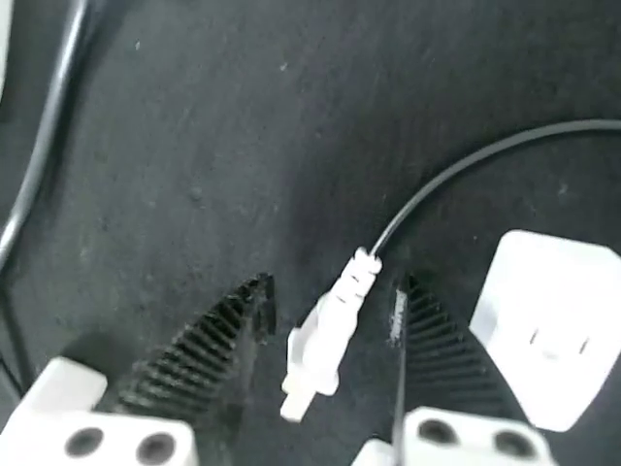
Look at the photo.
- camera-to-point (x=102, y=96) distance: 13 centimeters
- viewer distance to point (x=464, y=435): 7 centimeters
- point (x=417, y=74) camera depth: 11 centimeters
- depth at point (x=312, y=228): 13 centimeters
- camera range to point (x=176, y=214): 13 centimeters
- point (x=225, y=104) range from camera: 12 centimeters
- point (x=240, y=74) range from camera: 12 centimeters
